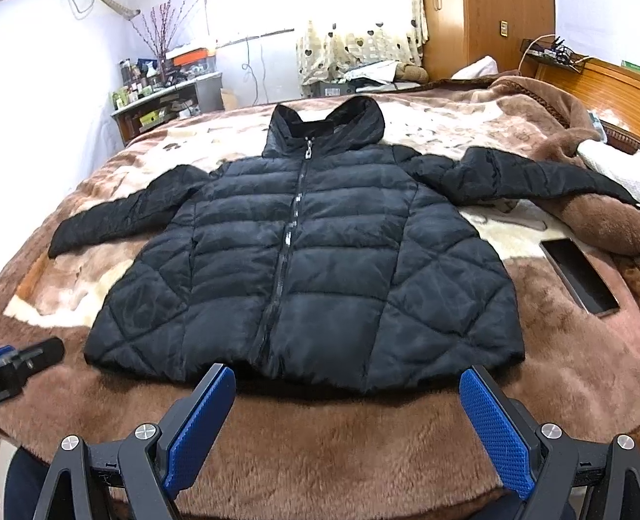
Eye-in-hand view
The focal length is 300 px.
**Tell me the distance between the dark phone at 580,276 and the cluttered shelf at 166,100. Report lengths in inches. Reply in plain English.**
~91 in

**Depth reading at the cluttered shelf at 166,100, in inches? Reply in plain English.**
That's 67 in.

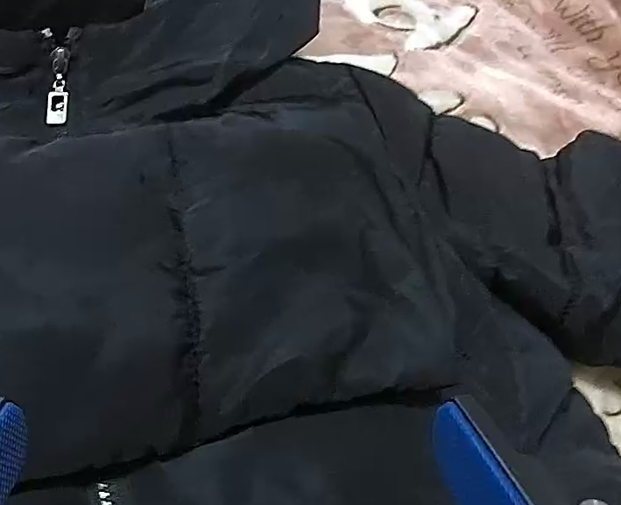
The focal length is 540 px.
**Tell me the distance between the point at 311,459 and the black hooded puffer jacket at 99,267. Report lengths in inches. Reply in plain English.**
~4 in

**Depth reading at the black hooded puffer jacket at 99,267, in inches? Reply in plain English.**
That's 7 in.

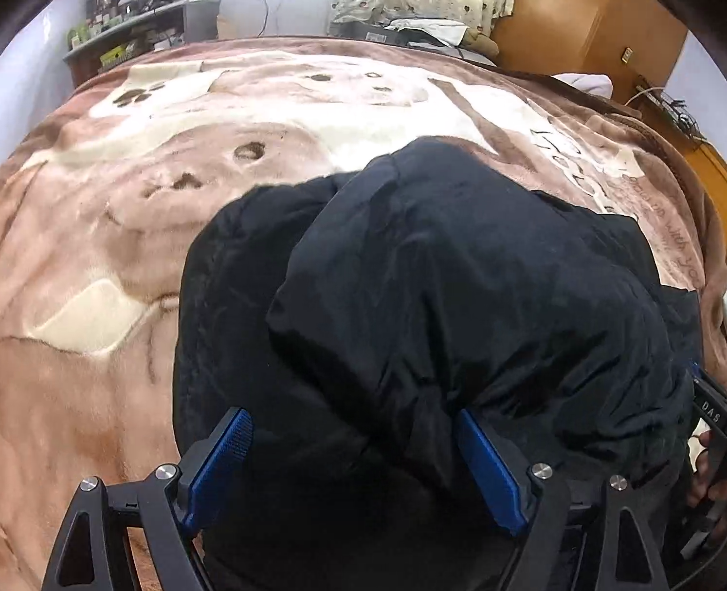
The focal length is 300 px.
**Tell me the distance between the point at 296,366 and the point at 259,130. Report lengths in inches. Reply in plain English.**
~12 in

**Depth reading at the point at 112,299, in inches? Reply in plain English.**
That's 6 in.

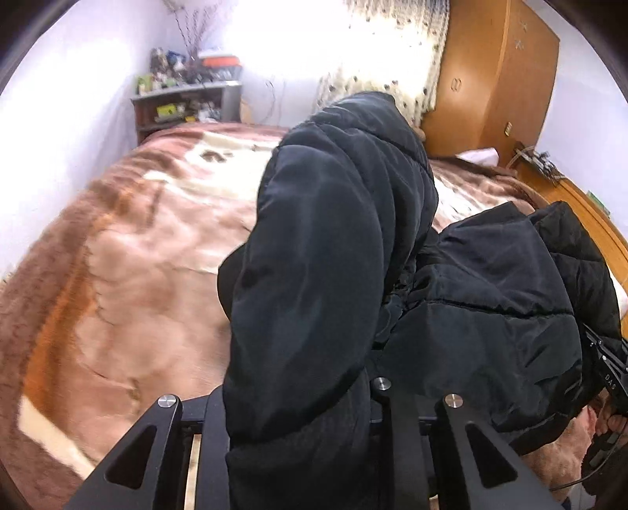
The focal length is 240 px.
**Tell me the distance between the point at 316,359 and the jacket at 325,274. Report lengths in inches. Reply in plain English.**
~1 in

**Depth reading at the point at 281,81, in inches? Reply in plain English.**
That's 48 in.

